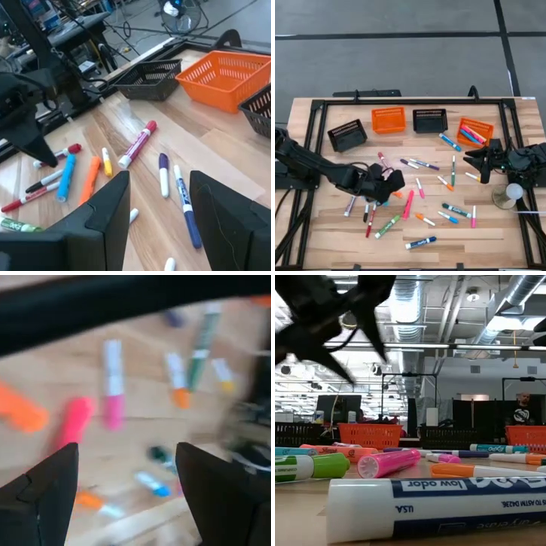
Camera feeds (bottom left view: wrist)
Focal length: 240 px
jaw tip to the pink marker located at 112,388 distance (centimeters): 12.7
